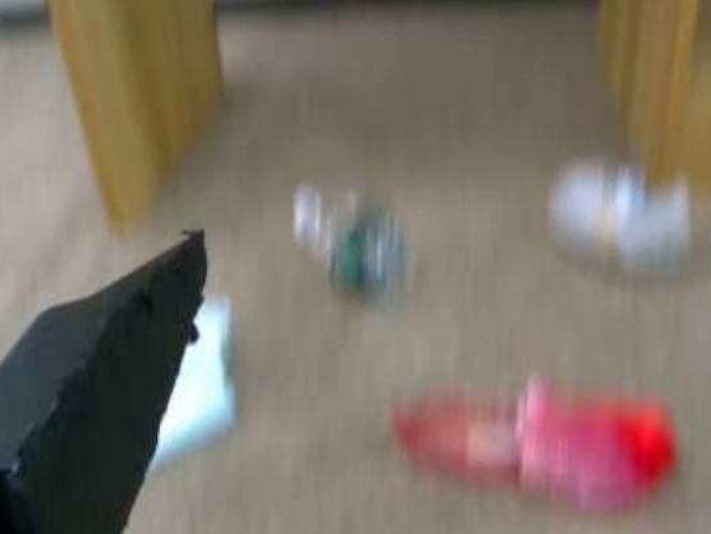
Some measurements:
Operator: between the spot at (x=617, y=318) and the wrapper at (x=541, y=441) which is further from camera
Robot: It would be the spot at (x=617, y=318).
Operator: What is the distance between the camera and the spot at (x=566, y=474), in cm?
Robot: 45.3 centimetres, roughly.
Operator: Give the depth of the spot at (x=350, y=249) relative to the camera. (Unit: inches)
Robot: Its depth is about 25.2 inches.
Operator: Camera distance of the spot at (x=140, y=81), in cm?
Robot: Depth: 82.7 centimetres.
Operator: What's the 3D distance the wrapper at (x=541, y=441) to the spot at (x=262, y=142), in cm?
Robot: Somewhere around 58.1 centimetres.
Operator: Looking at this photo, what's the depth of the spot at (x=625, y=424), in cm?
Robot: About 45.6 centimetres.
